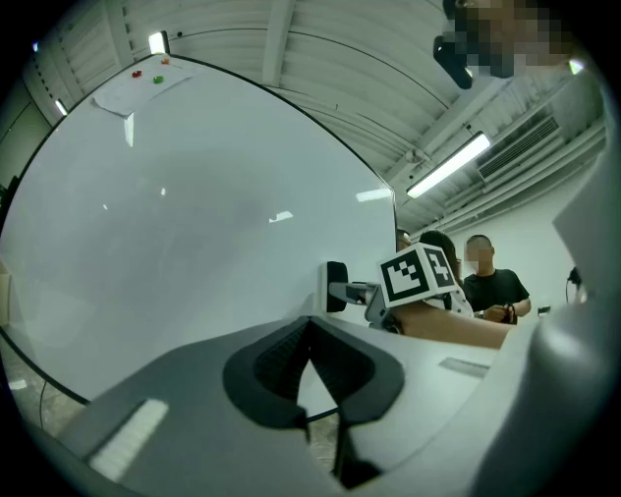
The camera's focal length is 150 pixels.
the eraser at x=336, y=272 z-depth	31.5cm
the spot at pixel x=374, y=176 depth value	54.5cm
measured depth of the spot at pixel x=355, y=204	43.1cm
the spot at pixel x=341, y=135 z distance from camera	138.7cm
further back: the spot at pixel x=398, y=205 or the spot at pixel x=236, y=296	The spot at pixel x=398, y=205
range to the spot at pixel x=214, y=322	18.9cm
